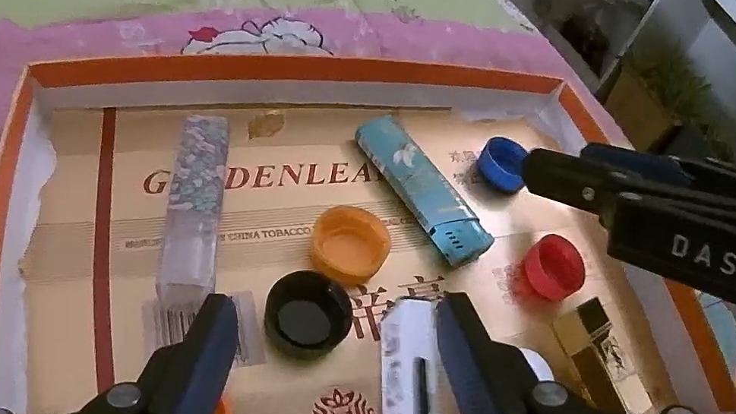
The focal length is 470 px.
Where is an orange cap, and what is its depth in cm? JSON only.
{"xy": [352, 243], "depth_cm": 18.2}
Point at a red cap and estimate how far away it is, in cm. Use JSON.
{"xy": [554, 267], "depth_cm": 19.9}
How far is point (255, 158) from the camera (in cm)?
20.6
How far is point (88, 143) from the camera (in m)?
0.187
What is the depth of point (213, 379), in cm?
9.7
